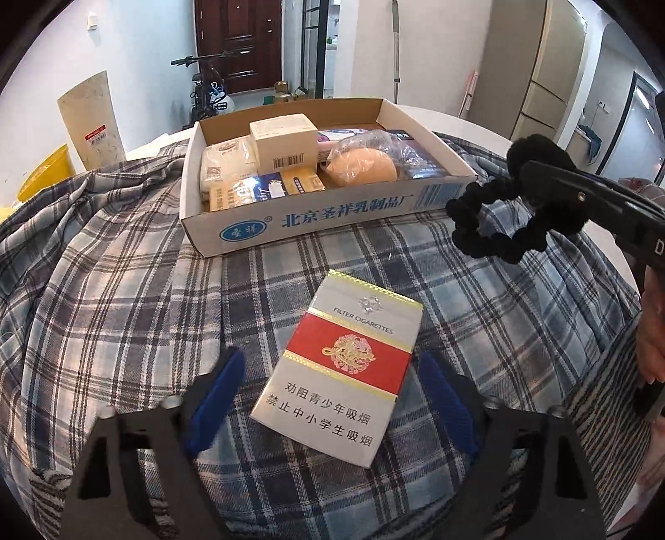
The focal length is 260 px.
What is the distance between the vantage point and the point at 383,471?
98 millimetres

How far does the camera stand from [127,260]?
0.533ft

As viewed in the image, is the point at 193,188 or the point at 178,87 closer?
the point at 193,188

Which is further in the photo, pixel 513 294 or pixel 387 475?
pixel 513 294

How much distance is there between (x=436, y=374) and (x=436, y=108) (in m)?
1.869

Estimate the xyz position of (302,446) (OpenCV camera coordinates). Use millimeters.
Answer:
(-15, 81, 105)

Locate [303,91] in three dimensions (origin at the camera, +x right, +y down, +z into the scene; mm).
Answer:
(-326, -2123, 2290)

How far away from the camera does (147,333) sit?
5.13 inches

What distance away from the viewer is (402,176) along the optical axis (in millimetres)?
206

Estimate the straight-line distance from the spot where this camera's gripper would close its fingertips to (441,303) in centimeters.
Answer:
7.9

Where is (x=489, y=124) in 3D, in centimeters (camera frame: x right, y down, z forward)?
(108.0, -106.7, 126.2)

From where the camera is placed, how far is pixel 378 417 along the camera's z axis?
9.6 centimetres

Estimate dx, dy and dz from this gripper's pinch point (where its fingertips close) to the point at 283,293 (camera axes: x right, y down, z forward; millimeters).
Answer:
(-30, -27, 25)

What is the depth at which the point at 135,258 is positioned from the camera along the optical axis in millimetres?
165

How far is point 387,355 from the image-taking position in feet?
0.367

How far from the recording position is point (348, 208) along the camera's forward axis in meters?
0.175

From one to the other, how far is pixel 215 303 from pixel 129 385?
8.0 centimetres

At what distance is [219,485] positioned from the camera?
0.278 feet

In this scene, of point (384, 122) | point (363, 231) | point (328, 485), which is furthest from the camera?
point (384, 122)

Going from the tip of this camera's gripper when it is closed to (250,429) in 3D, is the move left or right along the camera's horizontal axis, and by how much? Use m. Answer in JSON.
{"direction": "left", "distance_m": 0.040}

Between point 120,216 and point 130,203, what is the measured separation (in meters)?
0.019

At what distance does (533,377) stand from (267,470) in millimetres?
171

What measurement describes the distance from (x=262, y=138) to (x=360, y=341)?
16.5 cm

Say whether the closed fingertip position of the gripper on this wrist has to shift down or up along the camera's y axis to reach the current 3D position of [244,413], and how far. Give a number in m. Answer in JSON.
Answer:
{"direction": "down", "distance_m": 0.033}

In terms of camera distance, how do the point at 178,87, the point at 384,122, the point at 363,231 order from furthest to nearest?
the point at 178,87 → the point at 384,122 → the point at 363,231

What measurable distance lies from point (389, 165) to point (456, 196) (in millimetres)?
69

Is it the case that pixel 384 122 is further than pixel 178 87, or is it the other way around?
pixel 178 87
